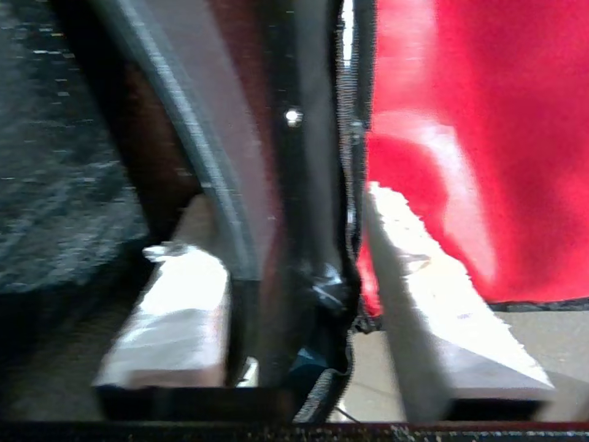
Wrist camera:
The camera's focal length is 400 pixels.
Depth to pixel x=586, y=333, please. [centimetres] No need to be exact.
32 cm
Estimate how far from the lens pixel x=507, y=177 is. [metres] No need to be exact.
0.21 m
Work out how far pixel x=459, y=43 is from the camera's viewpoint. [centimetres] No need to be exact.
18 cm
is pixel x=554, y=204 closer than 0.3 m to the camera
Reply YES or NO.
YES
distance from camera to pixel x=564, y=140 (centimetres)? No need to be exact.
19 cm
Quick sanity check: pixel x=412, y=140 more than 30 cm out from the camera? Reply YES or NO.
NO
